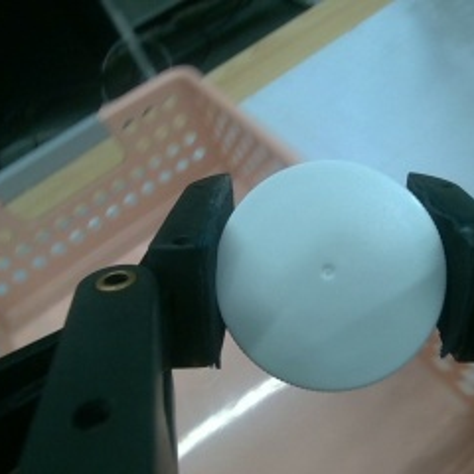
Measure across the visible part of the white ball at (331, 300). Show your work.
Actual size ≈ 4.8 cm
Edges: (331, 162), (331, 390)
Size in the image = 390 − 162 = 228 px
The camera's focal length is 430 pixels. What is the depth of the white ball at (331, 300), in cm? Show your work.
Distance = focal length × actual size / size in the image = 430 × 4.8 / 228 = 9.1 cm
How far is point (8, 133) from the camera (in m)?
1.593
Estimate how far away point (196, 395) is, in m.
0.239
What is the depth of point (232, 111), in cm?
24.5
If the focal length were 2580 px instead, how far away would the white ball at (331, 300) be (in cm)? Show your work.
Distance = focal length × actual size / size in the image = 2580 × 4.8 / 228 = 54.3 cm
